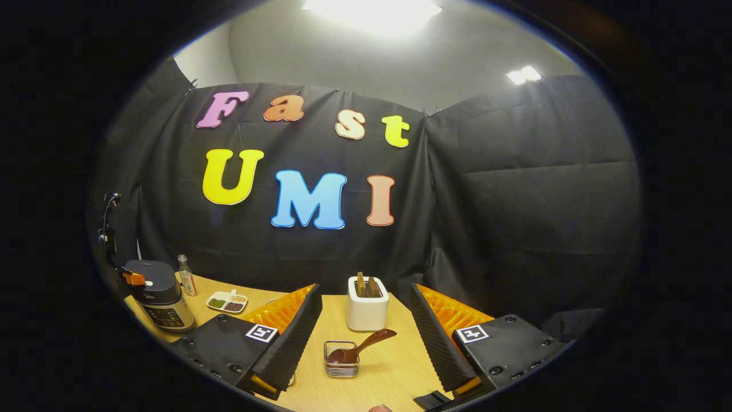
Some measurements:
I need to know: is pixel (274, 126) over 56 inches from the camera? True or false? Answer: false
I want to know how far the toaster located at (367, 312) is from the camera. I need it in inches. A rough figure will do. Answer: about 18 inches
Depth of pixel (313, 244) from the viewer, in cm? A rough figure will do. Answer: about 89 centimeters
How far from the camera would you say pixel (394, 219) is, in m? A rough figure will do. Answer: about 1.08 meters
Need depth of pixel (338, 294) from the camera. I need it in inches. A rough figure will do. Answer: about 36 inches
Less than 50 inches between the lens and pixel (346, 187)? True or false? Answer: true
